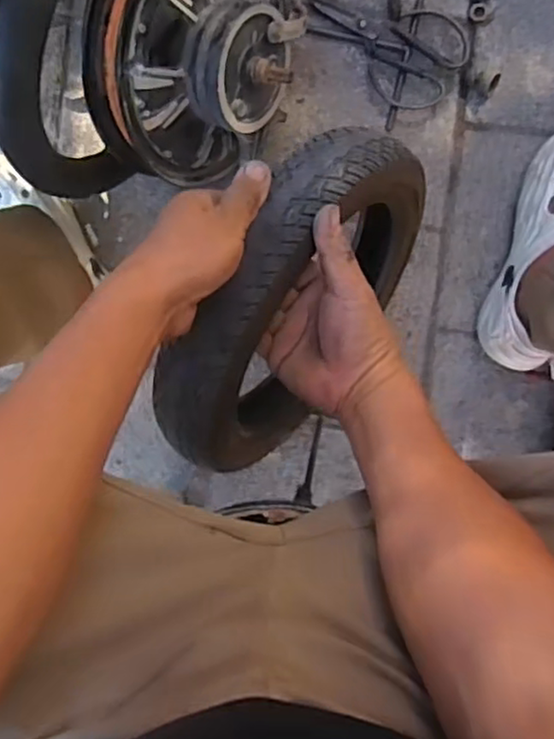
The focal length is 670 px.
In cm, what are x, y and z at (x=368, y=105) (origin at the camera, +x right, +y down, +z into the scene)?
(11.0, -31.7, 76.8)

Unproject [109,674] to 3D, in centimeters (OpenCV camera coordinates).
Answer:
(-9.6, 17.2, 41.2)

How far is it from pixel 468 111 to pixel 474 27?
0.101 m

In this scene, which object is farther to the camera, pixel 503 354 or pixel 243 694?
pixel 503 354

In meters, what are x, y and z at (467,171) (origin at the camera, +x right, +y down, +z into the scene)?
(0.224, -0.236, 0.768)

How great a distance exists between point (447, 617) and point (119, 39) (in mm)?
515

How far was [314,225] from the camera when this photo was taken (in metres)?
0.470

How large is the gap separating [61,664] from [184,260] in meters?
0.241

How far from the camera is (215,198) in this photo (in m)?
0.469

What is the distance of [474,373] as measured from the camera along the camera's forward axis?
2.614ft

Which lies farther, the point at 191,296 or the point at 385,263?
the point at 385,263

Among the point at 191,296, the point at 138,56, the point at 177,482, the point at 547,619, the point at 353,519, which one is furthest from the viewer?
the point at 177,482

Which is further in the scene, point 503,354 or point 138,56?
point 503,354

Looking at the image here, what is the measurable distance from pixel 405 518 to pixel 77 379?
206mm

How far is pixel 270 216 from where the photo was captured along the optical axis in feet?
1.552

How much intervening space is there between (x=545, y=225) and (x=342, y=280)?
13.20 inches

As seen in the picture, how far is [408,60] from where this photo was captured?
0.751 metres

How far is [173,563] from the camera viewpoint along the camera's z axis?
426mm

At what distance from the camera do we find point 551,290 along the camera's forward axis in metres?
0.618

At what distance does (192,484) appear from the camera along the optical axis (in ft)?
2.795

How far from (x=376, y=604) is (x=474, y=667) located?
0.303 ft

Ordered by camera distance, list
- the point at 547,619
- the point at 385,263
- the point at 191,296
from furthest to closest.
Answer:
the point at 385,263 > the point at 191,296 > the point at 547,619

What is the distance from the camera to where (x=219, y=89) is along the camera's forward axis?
0.595 metres
